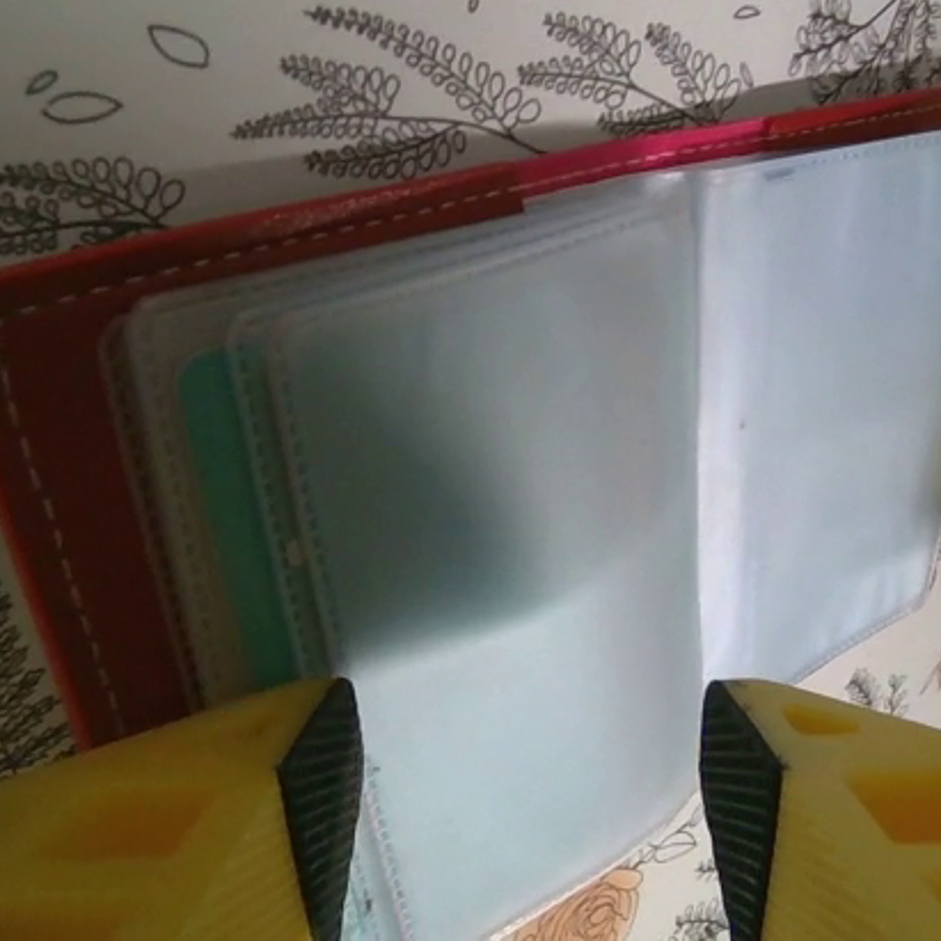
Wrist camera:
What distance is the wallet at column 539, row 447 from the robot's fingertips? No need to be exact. around 3 cm
